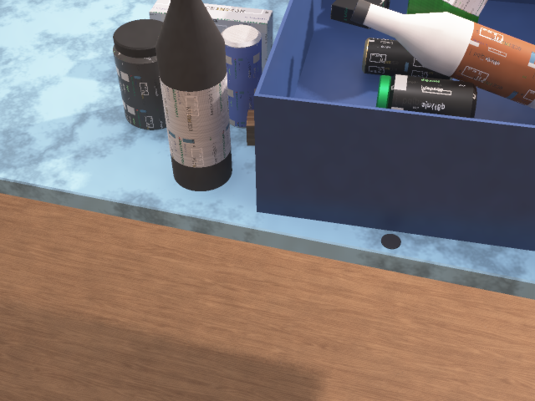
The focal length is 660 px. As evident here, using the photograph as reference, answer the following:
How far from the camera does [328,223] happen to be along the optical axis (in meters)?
0.78

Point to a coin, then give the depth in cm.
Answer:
[390, 241], 76.0 cm

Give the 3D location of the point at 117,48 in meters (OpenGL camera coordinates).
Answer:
(-0.191, 0.194, -0.838)

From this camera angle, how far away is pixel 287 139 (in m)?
0.71

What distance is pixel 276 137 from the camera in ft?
2.34

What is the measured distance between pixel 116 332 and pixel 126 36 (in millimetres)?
1143

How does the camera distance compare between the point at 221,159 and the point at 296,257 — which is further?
the point at 296,257

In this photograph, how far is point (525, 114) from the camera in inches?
36.62

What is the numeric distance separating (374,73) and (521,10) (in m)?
0.35

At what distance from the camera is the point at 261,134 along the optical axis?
0.71 m

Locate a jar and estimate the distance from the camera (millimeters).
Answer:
(140, 73), 843 millimeters

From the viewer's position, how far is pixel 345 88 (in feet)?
3.21

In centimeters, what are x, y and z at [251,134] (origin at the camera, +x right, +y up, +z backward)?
(-2.2, 8.8, -87.5)

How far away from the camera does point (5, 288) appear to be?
1917mm

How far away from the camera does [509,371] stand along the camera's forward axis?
171.2cm

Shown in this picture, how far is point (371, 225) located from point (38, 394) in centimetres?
123.0

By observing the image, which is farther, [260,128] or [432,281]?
[432,281]

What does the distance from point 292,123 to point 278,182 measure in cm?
8.9

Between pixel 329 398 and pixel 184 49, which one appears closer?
pixel 184 49
